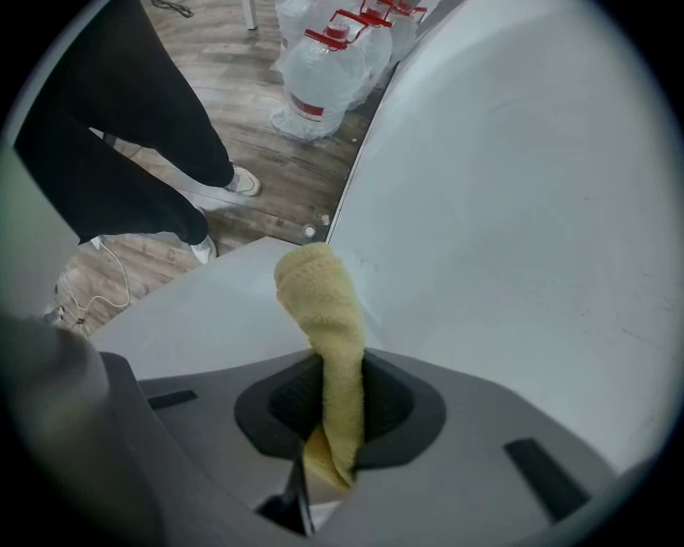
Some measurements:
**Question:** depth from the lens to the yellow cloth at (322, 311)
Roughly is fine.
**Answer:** About 4 in

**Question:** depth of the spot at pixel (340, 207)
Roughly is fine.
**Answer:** About 28 in

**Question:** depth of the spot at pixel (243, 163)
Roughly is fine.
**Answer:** About 24 in

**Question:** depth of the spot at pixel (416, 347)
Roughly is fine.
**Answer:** About 7 in

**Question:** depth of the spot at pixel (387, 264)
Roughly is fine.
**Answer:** About 11 in

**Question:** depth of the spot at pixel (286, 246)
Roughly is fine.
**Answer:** About 26 in

